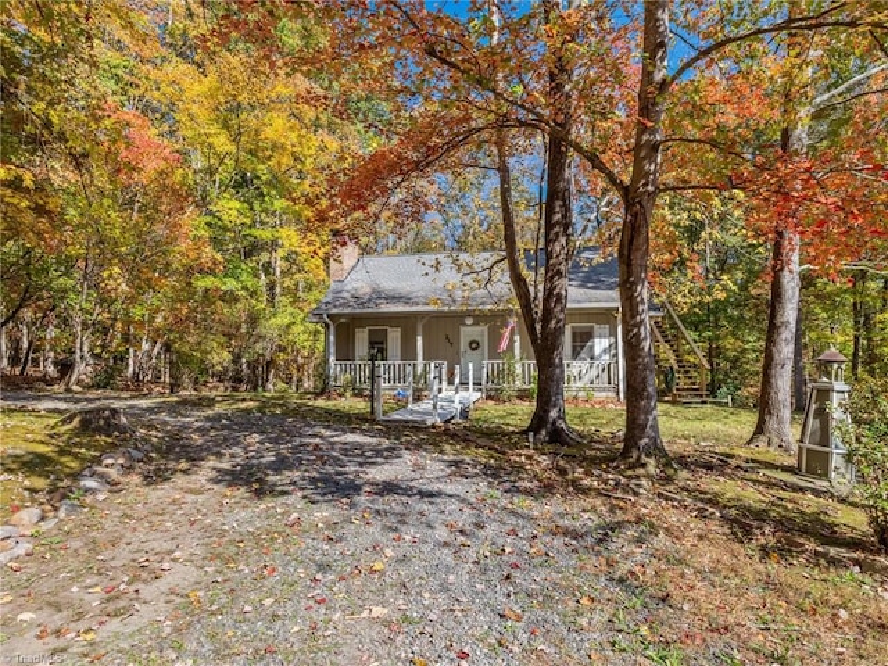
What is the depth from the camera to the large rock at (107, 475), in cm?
546.1
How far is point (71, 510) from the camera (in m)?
4.641
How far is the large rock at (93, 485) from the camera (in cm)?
518.0
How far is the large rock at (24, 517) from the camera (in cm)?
430.1
